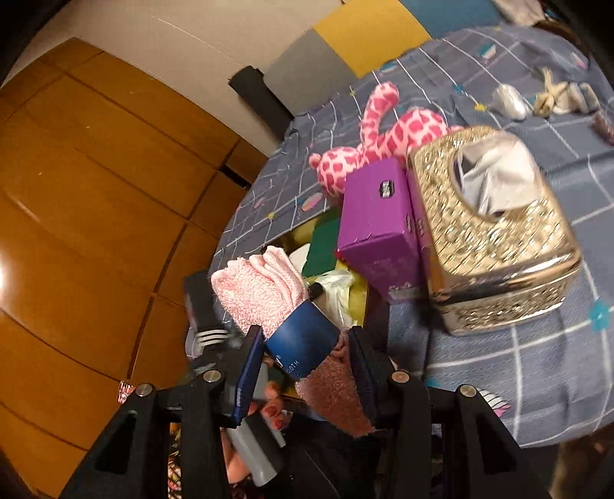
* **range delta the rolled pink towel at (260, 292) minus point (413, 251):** -0.06 m
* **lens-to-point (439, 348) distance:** 0.19 m
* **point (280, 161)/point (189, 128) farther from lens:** point (189, 128)
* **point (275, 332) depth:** 0.10 m
